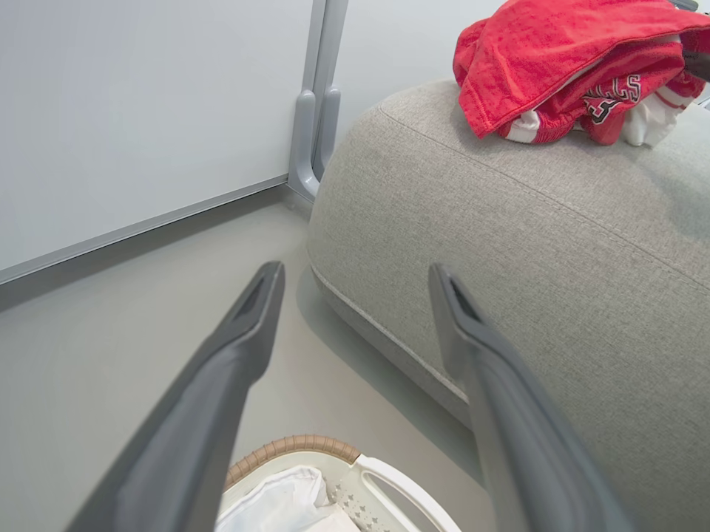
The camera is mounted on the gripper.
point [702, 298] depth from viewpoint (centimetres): 24.6
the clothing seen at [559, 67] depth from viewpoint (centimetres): 26.9
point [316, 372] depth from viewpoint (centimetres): 47.9
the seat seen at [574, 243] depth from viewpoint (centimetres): 27.4
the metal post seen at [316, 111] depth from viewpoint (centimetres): 64.7
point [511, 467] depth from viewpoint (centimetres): 6.3
